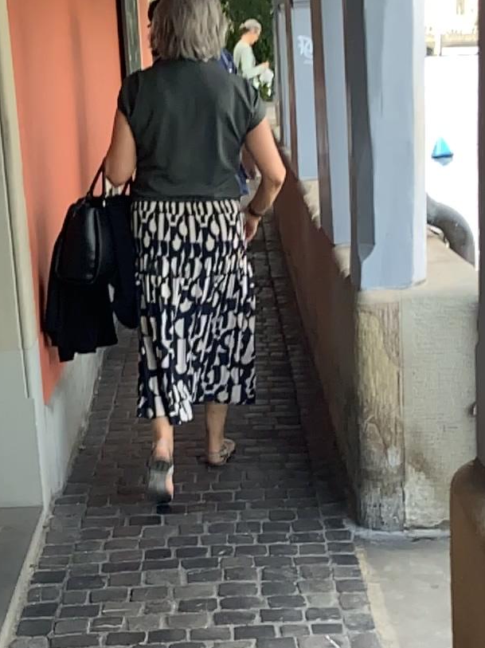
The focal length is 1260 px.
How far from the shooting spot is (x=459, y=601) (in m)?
1.91

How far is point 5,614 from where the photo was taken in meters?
3.35

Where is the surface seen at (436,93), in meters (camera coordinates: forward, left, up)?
(3.60, -0.55, 0.66)

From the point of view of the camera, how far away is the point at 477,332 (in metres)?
1.98

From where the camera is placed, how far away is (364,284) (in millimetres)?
3922

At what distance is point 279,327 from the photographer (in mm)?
4463

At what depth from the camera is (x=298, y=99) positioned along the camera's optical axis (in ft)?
15.1

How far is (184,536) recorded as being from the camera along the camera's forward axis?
3866mm

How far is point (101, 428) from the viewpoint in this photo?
4.61m

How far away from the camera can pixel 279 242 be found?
4.36m
